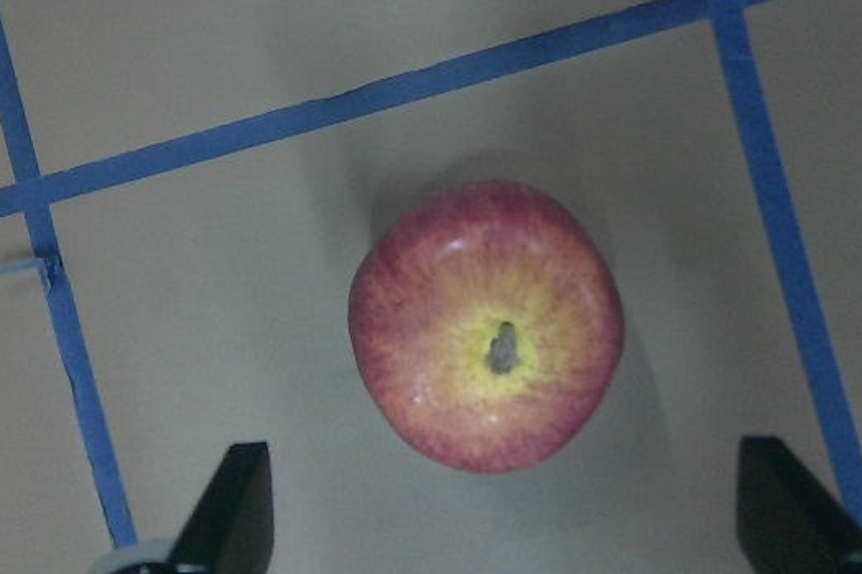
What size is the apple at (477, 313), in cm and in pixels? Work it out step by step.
Real span ≈ 7.7 cm
Edges: (409, 211), (565, 443)
Span in the image = √((565 − 409)² + (443 − 211)²) = 280 px
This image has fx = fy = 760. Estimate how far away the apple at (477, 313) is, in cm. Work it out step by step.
Distance = focal length × real span ÷ span in the image = 760 × 7.7 ÷ 280 = 20.9 cm
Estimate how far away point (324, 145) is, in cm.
24.9
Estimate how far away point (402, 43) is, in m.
0.244
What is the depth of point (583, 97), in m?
0.240
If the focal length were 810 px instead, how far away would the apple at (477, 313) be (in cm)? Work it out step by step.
Distance = focal length × real span ÷ span in the image = 810 × 7.7 ÷ 280 = 22.3 cm
